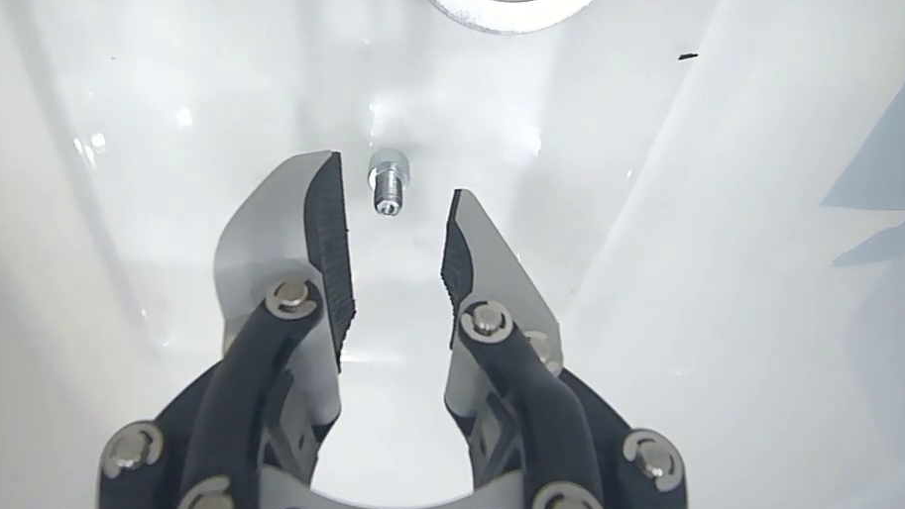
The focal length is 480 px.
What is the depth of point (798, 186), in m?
0.148
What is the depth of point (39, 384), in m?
0.207
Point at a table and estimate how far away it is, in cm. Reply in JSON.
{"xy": [68, 69], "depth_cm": 12.8}
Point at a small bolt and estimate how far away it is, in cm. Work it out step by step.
Position in the image: (386, 178)
Edges: (389, 149), (389, 216)
Apparent size = 216 − 149 = 67 px
Physical size ≈ 2.0 cm
Depth = focal length × physical size / apparent size = 480 × 2.0 / 67 = 14.3 cm
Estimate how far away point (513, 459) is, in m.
0.071
